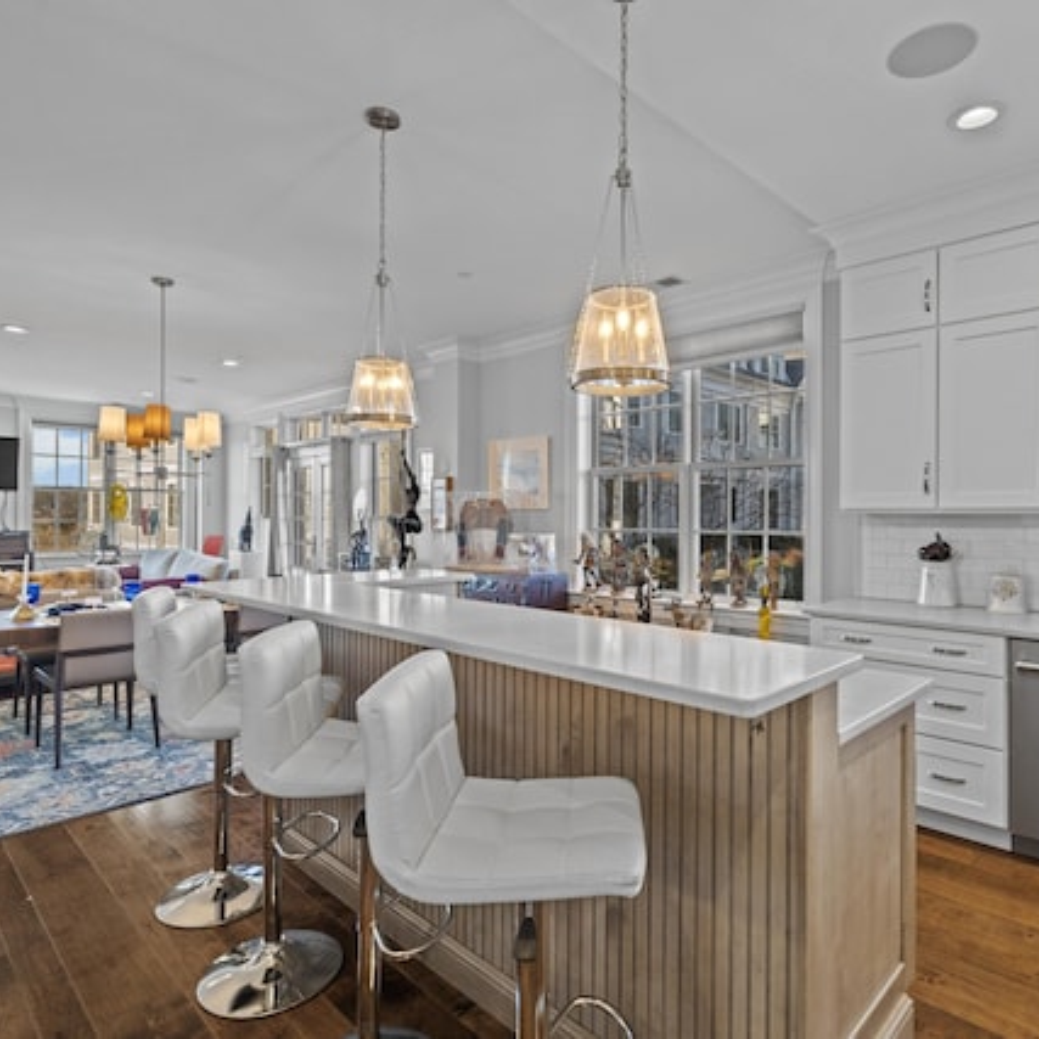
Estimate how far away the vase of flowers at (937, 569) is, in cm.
341.6
